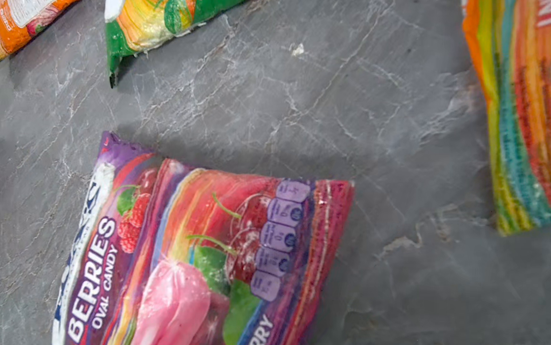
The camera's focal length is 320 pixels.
I need to know: is the point at x=120, y=316 nearer the camera than the point at x=516, y=312 is?
1. No 2. Yes
1. No
I need to know: is the point at x=450, y=245 nearer the camera than the point at x=220, y=35 is?
1. No 2. Yes
2. Yes
I need to know: is the point at x=124, y=97 nearer the camera than the point at x=547, y=288 is?
1. No 2. Yes
1. No
Between the point at x=220, y=35 and the point at x=516, y=312, what's the distance?
1. 34.6 centimeters 2. 16.7 centimeters 3. 8.1 centimeters
2. 16.7 centimeters
Find the depth of the point at x=208, y=324.
1. 29.6 centimeters 2. 17.6 centimeters 3. 10.5 centimeters 4. 6.2 centimeters
3. 10.5 centimeters
How much is the distance from the point at x=120, y=316 to the point at x=547, y=288?
1. 26.5 centimeters 2. 7.8 centimeters 3. 14.3 centimeters
3. 14.3 centimeters
